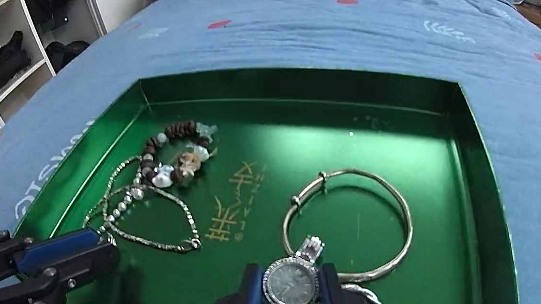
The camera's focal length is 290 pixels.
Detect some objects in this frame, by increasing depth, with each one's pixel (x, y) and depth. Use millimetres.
silver bangle: [297, 201]; 163 mm
brown beaded bracelet: [199, 134]; 219 mm
black bag: [59, 55]; 978 mm

